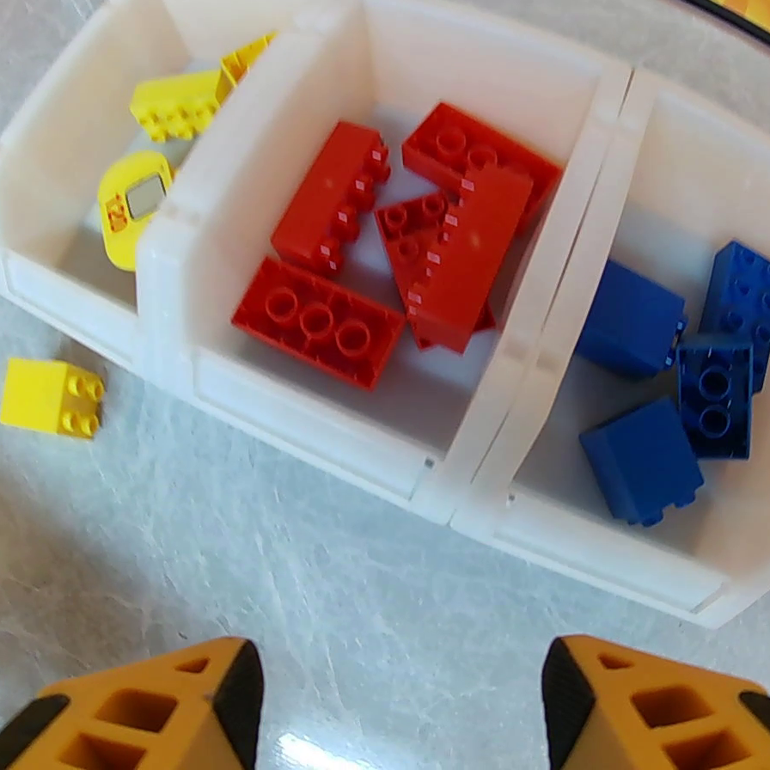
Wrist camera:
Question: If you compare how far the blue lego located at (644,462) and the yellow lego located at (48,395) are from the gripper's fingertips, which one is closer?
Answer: The blue lego.

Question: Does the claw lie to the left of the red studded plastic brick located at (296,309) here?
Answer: No.

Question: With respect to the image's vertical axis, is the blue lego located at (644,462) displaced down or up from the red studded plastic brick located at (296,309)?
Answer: Down.

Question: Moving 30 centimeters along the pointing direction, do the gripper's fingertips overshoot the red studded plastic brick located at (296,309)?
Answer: Yes.

